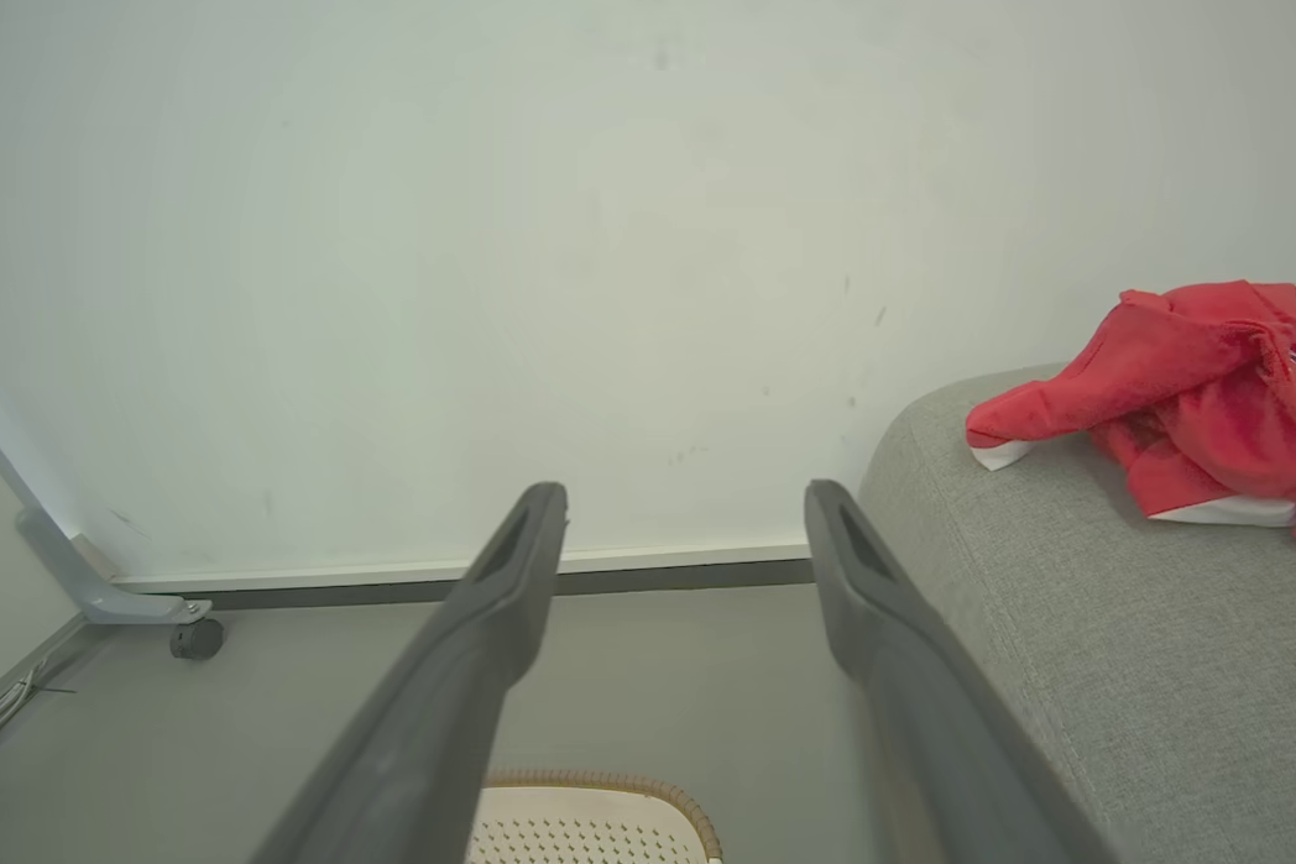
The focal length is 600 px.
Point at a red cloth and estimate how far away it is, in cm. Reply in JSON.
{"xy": [1208, 391], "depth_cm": 25.3}
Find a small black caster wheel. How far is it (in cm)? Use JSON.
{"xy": [197, 638], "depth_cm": 80.7}
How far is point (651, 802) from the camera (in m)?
0.44
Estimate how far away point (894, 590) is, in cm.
8.5
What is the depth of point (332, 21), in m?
0.50
